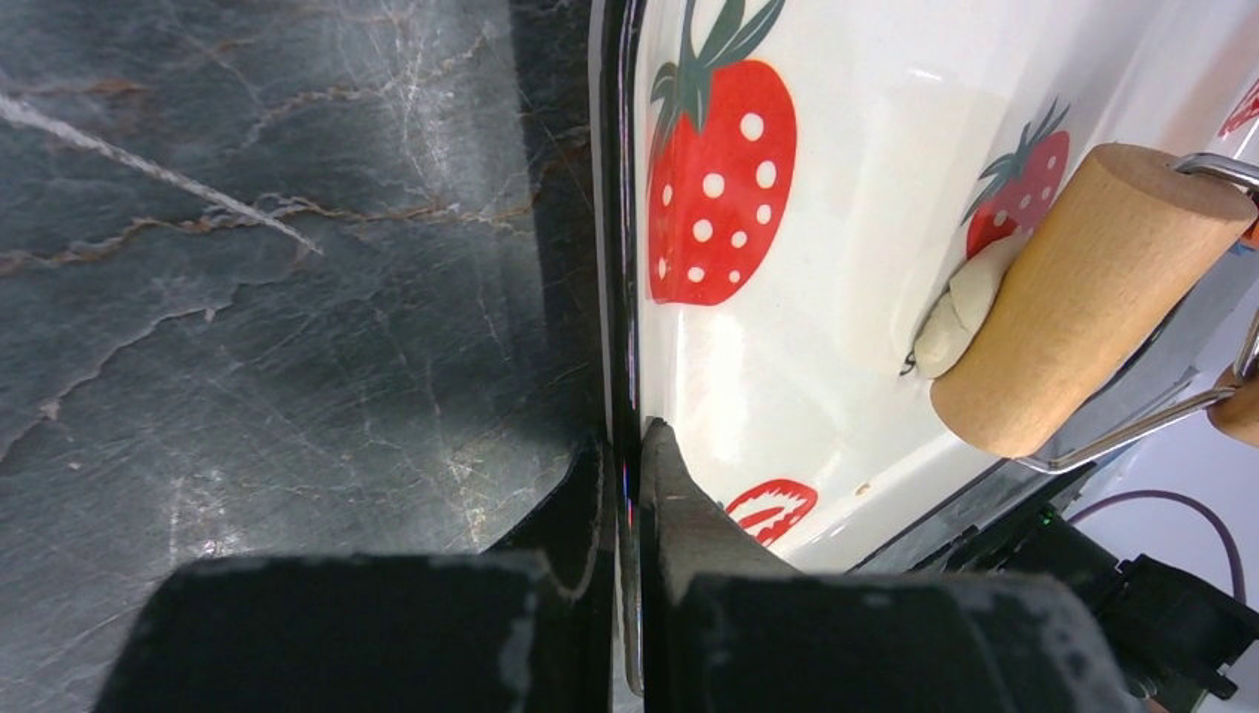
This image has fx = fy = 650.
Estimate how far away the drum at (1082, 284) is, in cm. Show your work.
Physical span ≈ 9.9 cm
Edge pixels: (951, 430), (1181, 176)
Span in the image = √((1181 − 951)² + (430 − 176)²) = 343 px
Depth = focal length × physical span / span in the image = 650 × 9.9 / 343 = 18.8 cm
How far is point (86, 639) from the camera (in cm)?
10.5
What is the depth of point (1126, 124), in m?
0.219
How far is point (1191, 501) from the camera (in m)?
0.671
